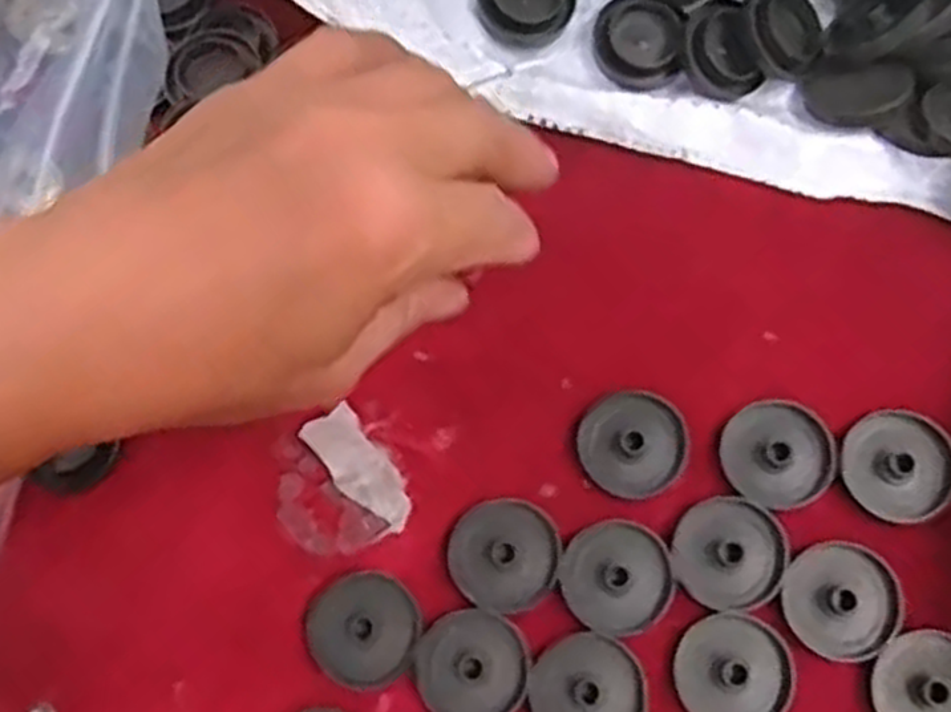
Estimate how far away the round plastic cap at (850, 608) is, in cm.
29.3
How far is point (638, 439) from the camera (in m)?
0.307
